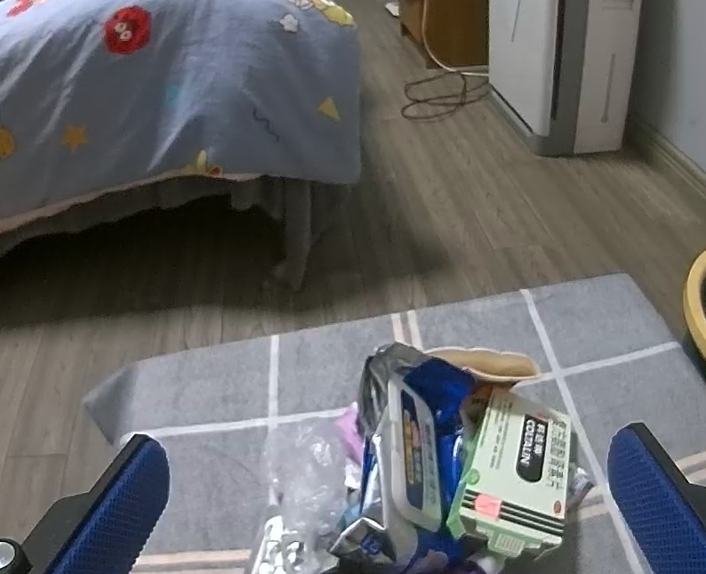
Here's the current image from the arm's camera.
So how far away from us is the spot at pixel (279, 316) in this picture?
[a] 191.2 centimeters
[b] 87.2 centimeters
[c] 919.0 centimeters
[d] 419.2 centimeters
Answer:
[b] 87.2 centimeters
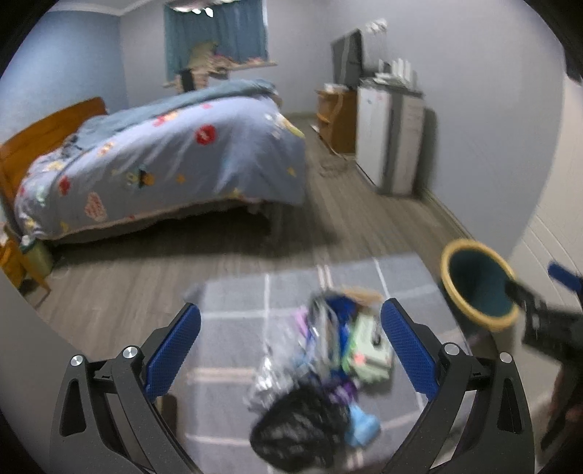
So how far away from us is the spot at pixel (341, 181) in this picture?
[a] 61.2 centimeters
[b] 130.1 centimeters
Answer:
[b] 130.1 centimeters
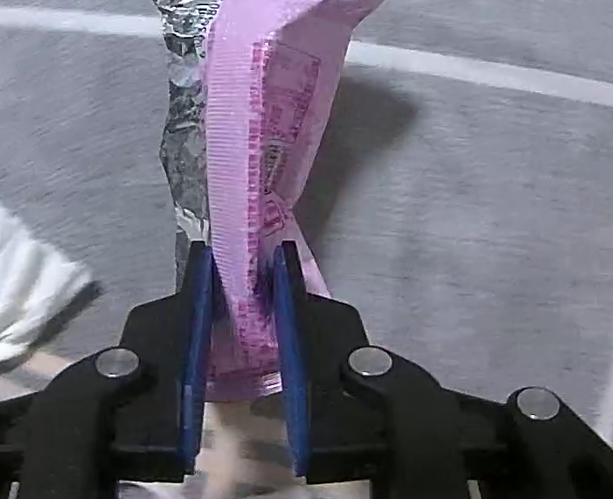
So how far away from us is the spot at pixel (83, 34) in this picture?
[a] 7.9 centimeters
[b] 33.6 centimeters
[c] 16.3 centimeters
[d] 3.8 centimeters
Answer:
[c] 16.3 centimeters
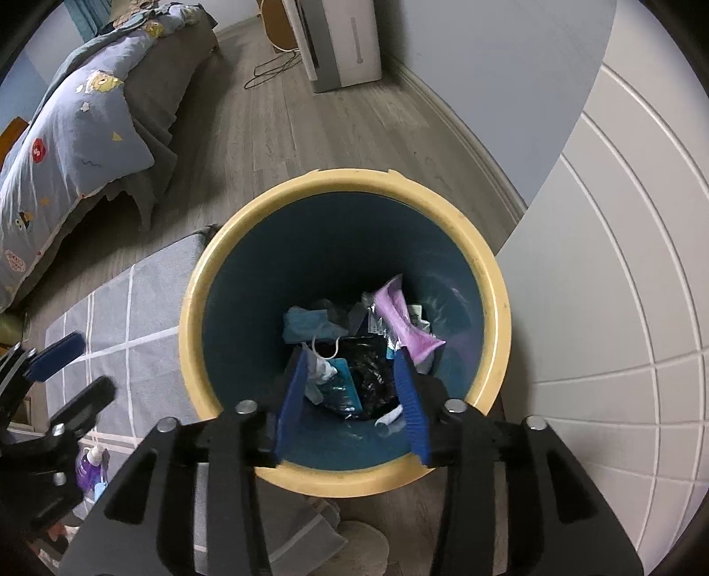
So how far away from us is the spot at pixel (263, 203) in this picture?
[a] 22.9 centimeters
[b] 6.6 centimeters
[c] 12.3 centimeters
[d] 42.4 centimeters
Answer:
[a] 22.9 centimeters
